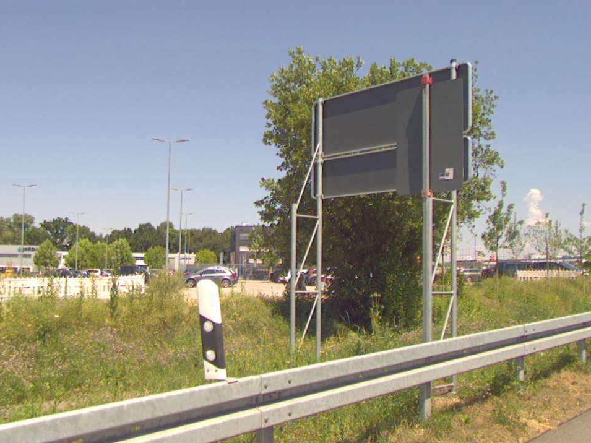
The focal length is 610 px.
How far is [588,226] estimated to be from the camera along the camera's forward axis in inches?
1323

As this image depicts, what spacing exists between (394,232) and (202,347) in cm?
743

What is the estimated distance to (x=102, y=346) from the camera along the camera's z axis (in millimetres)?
12278

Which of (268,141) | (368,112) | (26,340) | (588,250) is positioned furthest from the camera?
(588,250)

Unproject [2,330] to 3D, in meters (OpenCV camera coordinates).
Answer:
(-5.85, 2.09, 11.54)

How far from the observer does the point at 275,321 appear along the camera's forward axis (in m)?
16.7

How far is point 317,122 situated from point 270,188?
32.9 ft

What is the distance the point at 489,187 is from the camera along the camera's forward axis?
814 inches

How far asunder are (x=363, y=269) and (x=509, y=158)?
4822 mm

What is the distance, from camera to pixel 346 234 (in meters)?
19.8

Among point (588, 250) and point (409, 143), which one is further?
point (588, 250)

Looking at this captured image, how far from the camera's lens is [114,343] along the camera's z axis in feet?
40.1

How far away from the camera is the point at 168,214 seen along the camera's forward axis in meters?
42.1

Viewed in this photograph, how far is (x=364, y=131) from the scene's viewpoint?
8062 millimetres

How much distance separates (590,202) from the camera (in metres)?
33.7

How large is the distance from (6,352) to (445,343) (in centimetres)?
768

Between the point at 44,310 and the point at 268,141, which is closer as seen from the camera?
the point at 44,310

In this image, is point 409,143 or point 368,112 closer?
point 409,143

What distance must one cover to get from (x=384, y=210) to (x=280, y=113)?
3.87m

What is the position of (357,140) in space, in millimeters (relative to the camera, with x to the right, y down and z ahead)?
(767, -994, 8156)

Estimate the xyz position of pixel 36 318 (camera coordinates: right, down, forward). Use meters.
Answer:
(-5.35, 1.95, 12.08)

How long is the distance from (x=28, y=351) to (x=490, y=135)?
13.4 meters

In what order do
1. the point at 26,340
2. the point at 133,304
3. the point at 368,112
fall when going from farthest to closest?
1. the point at 133,304
2. the point at 26,340
3. the point at 368,112
